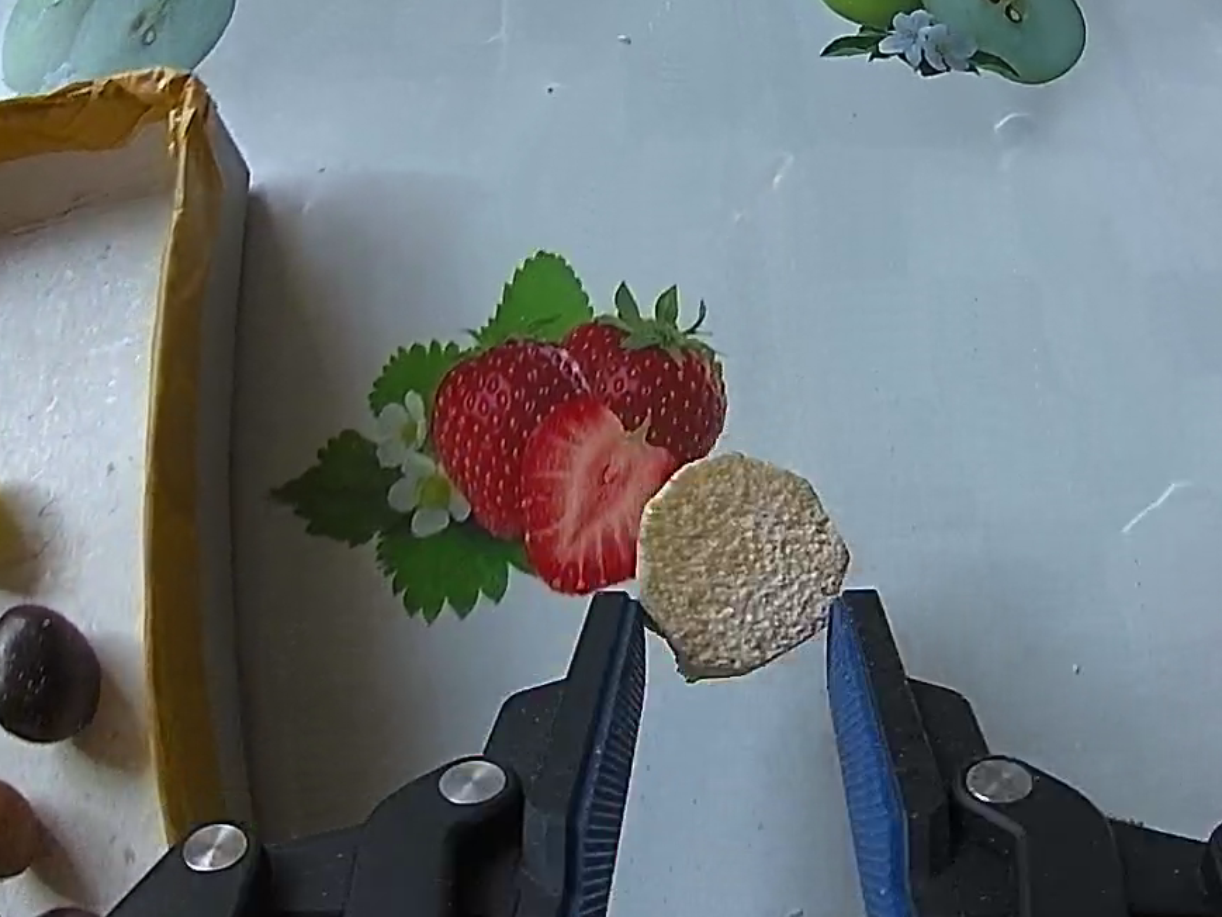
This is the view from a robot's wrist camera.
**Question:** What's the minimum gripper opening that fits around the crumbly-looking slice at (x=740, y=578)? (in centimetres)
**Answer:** 2.9cm

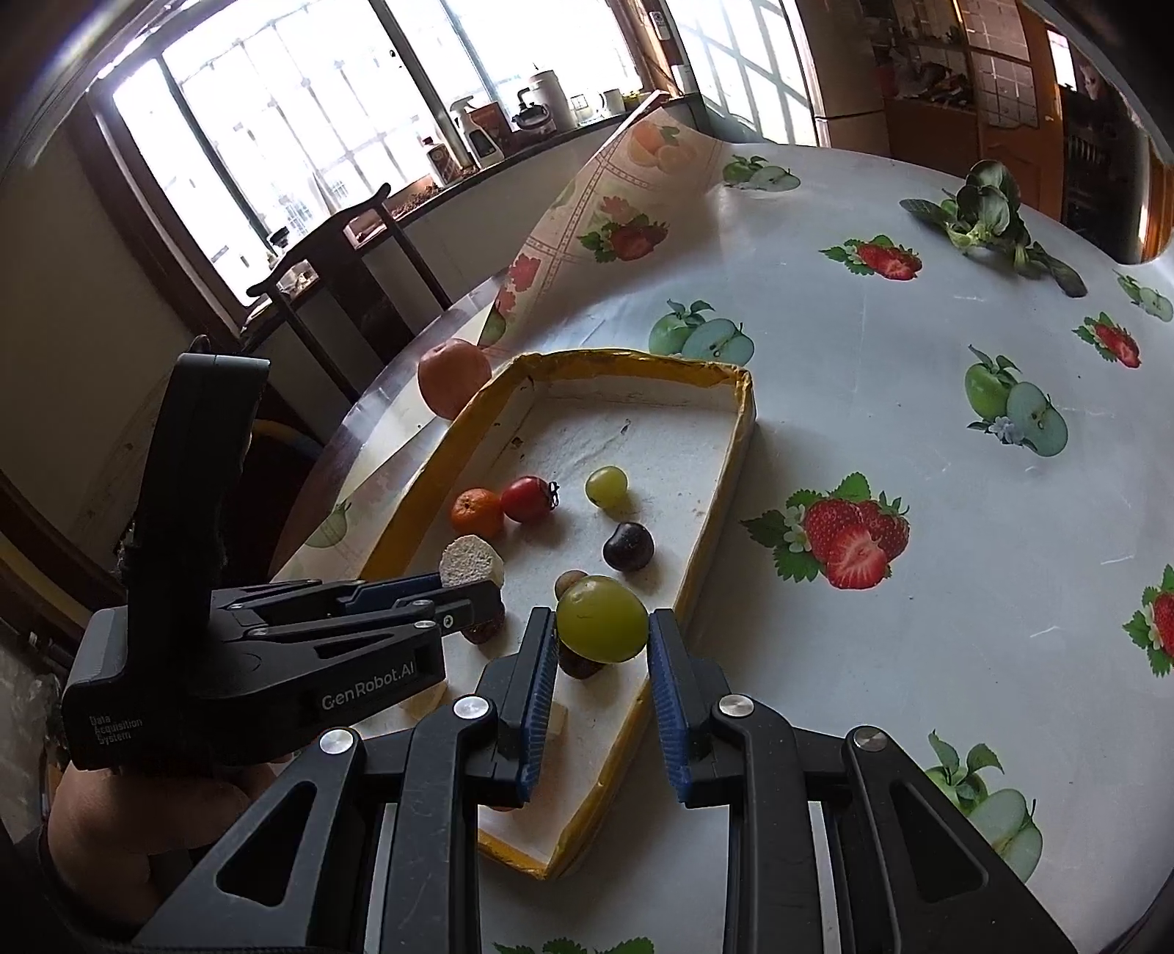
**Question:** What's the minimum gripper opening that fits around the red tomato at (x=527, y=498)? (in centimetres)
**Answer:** 3.6cm

